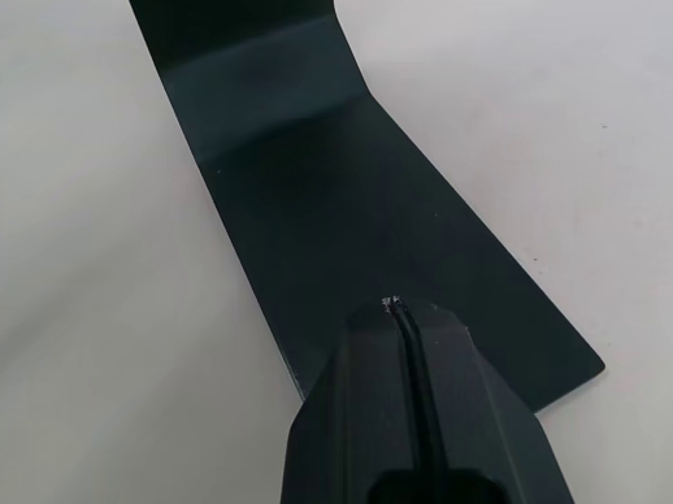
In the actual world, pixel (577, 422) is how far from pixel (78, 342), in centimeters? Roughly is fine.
10
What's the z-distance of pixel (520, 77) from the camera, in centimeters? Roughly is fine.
14
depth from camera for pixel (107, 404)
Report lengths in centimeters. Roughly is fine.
10
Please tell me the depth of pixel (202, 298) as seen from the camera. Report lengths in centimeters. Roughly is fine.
11
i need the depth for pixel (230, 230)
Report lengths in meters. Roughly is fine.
0.12
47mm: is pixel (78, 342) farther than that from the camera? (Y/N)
Y
